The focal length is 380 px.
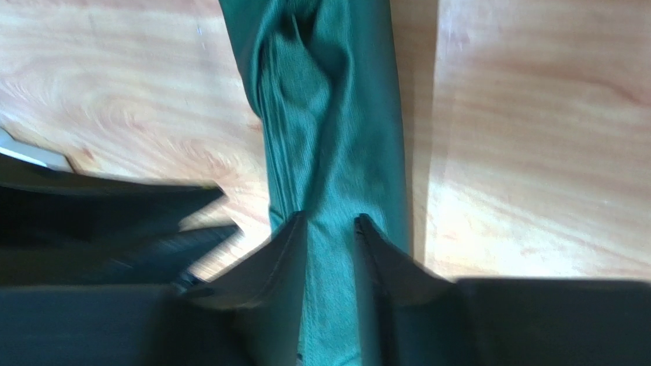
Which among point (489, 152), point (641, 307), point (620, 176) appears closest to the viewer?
point (641, 307)

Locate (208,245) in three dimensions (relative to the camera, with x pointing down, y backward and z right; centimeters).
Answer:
(3.1, -18.8, -5.8)

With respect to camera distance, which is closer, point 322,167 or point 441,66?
point 441,66

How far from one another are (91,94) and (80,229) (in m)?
0.179

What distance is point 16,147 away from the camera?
1.525 feet

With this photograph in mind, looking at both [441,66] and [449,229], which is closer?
[441,66]

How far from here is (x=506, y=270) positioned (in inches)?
6.68

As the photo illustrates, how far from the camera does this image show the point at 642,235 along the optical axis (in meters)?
0.129

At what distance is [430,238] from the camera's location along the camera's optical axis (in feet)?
0.604

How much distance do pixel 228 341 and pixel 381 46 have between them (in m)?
0.120

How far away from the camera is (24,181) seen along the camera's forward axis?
0.485ft

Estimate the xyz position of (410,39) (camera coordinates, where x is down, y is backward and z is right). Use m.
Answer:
(-0.053, -0.137, 0.031)

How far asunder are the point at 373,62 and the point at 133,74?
18.6 centimetres

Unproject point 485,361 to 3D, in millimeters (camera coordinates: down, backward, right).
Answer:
(15, -32, 14)

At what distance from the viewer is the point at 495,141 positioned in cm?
14.0

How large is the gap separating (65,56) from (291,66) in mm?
233

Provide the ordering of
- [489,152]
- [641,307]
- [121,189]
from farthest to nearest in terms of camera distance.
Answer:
1. [121,189]
2. [489,152]
3. [641,307]

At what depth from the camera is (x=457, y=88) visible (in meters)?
0.138

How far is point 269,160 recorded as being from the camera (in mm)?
201

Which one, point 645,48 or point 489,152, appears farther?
point 489,152

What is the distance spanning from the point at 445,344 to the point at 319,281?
7.08 inches

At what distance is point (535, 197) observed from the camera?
0.143 meters

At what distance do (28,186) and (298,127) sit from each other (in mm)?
111
